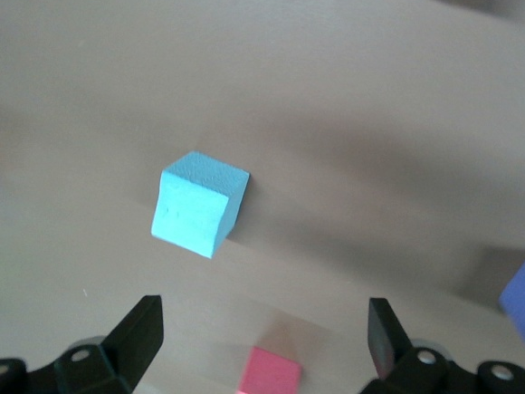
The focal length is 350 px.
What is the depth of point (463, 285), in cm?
33.6
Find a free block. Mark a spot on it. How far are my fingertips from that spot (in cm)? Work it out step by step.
Where the fingertips would meet: at (268, 305), depth: about 16.4 cm
Free block: at (202, 189), depth: about 28.3 cm
Ahead = object depth - fingertip depth = 28.3 - 16.4 = 11.9 cm
Right of the fingertips: about -6.2 cm
Down from the fingertips: about -5.0 cm
Straight-line distance = sqrt(ahead^2 + right^2 + down^2) = sqrt(11.9^2 + (-6.2)^2 + (-5.0)^2) = 14.3 cm
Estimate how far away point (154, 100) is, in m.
0.33
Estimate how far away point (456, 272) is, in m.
0.33
